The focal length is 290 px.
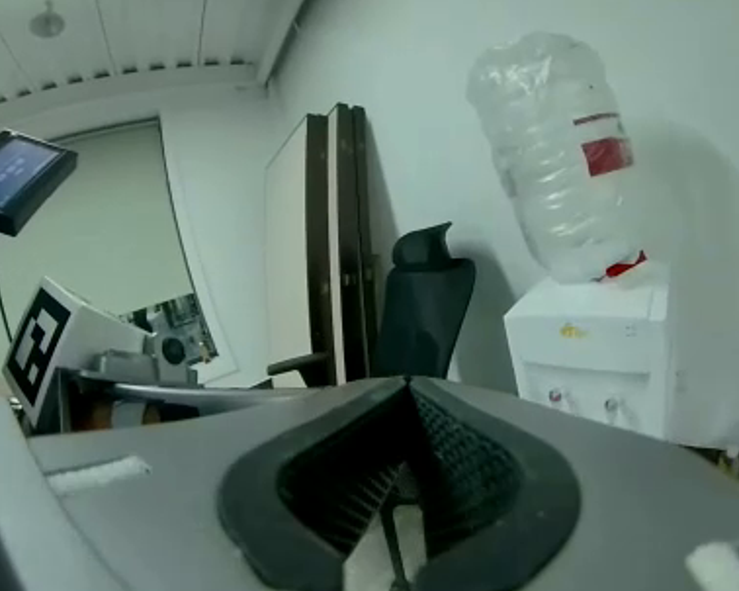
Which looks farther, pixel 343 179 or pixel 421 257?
pixel 343 179

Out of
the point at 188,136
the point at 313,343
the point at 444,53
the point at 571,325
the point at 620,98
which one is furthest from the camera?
the point at 188,136

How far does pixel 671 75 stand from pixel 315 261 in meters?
1.452

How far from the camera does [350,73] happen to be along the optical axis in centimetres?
138.1

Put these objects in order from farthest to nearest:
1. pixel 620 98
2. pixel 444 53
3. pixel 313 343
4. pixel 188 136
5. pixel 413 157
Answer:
pixel 188 136 → pixel 313 343 → pixel 413 157 → pixel 444 53 → pixel 620 98

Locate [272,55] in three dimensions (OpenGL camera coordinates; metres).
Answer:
(-0.875, 1.905, -1.913)

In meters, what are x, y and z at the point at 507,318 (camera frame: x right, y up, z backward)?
(0.264, -0.050, -0.537)

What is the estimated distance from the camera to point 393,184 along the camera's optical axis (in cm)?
139.2

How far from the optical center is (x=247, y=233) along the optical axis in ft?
7.812

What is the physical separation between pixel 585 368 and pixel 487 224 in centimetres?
73.0

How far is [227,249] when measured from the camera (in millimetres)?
2328

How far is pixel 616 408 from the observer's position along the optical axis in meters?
0.404

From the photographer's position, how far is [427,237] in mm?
1061

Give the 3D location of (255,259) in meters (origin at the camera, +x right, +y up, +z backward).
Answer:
(-0.957, 0.280, -2.423)

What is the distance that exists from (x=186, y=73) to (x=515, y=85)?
9.290 ft

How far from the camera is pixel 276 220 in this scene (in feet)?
5.825

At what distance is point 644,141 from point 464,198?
67.5cm

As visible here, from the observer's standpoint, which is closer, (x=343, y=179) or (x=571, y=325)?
(x=571, y=325)

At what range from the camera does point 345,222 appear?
135.6 centimetres

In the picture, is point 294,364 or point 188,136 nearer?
point 294,364

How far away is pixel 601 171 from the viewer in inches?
13.67

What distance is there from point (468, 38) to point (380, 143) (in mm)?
690

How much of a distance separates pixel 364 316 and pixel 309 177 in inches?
28.35
